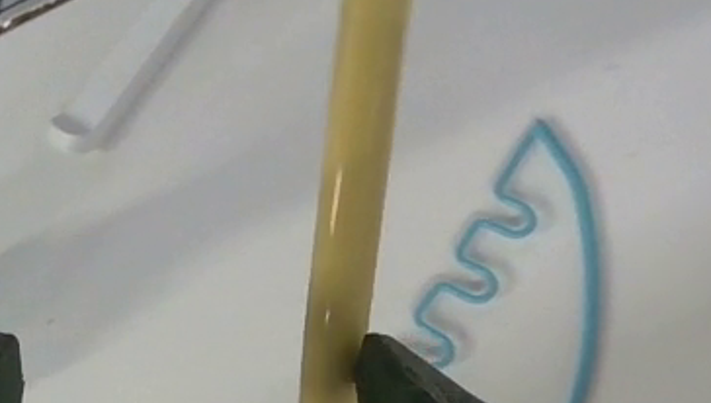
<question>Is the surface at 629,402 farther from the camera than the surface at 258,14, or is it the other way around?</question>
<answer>The surface at 258,14 is further away.</answer>
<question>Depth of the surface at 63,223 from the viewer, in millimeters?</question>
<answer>It's roughly 555mm from the lens.</answer>
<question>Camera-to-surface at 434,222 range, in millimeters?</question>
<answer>About 547mm.</answer>
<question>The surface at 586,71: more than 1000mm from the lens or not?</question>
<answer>No</answer>
